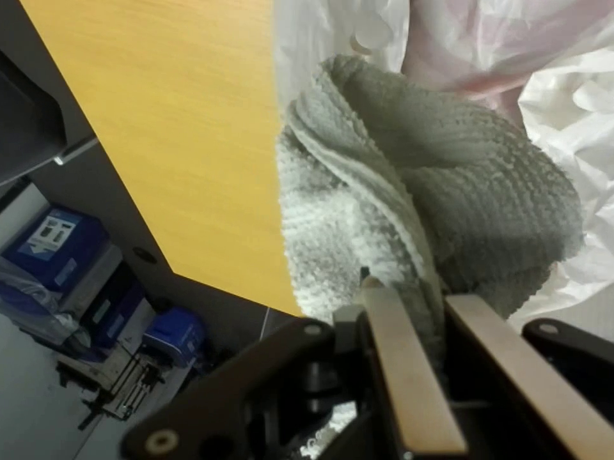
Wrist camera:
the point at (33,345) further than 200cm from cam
yes
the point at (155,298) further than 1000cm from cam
no
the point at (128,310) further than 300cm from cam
yes
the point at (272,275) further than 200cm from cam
no
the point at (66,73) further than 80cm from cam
no
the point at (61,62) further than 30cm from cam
yes
